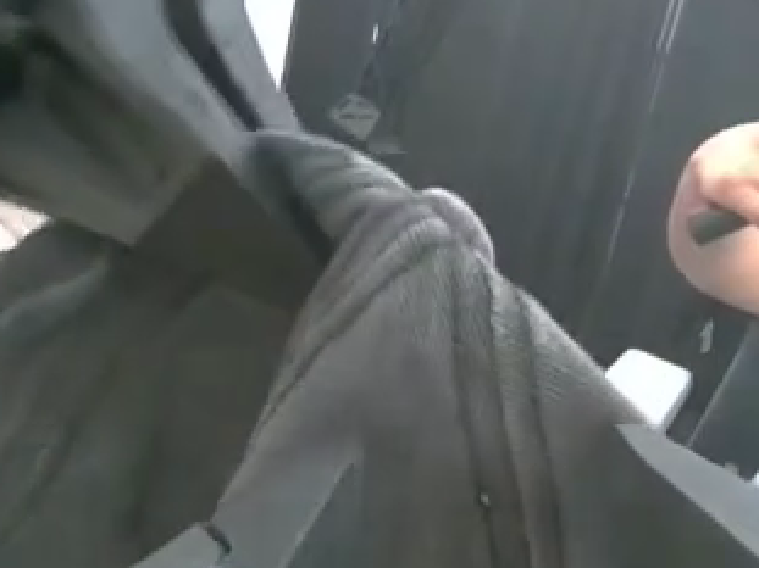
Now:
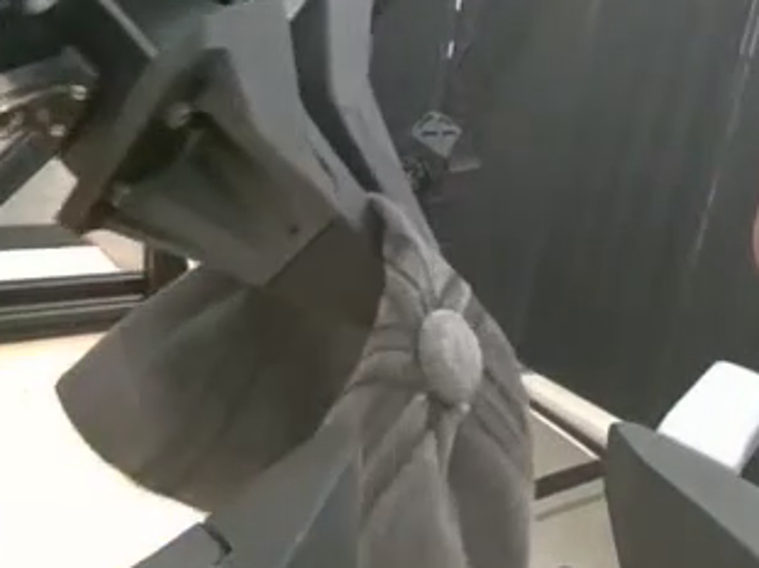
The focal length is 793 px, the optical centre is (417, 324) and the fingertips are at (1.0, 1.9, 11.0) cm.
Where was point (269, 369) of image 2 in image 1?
[144, 350]
